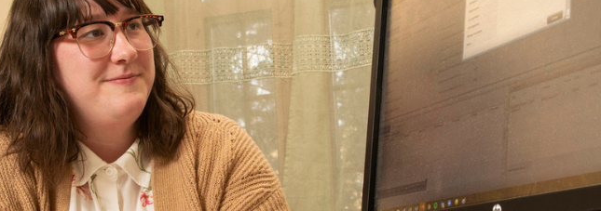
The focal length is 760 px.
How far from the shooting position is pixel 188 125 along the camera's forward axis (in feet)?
4.74

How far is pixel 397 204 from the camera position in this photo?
33.2 inches

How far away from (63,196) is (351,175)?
1932 mm

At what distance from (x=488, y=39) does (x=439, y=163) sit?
0.43ft

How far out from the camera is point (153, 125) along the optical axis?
142 centimetres

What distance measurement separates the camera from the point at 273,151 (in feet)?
10.4

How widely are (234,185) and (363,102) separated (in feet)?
6.04

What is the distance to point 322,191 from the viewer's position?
3.09m

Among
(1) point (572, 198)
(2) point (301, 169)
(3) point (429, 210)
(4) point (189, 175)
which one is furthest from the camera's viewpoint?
(2) point (301, 169)

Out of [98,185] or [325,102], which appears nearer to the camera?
[98,185]

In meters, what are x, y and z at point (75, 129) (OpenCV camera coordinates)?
(-0.42, 0.04, 1.38)

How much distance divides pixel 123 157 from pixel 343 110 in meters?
1.85

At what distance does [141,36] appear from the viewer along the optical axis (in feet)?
4.64

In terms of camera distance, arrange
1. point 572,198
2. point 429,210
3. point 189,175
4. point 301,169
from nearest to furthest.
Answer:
point 572,198 → point 429,210 → point 189,175 → point 301,169

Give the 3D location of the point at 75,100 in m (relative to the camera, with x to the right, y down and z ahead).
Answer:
(-0.42, -0.01, 1.38)

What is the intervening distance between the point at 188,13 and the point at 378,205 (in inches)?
101

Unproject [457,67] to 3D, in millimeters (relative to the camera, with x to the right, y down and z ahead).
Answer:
(152, -37, 776)

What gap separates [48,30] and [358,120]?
1.92 meters

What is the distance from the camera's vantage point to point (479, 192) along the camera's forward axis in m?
0.72

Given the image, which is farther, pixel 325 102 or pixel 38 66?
pixel 325 102

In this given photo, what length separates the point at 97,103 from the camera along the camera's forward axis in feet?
4.41

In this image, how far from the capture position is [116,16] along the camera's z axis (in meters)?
1.39

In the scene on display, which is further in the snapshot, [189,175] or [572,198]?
[189,175]
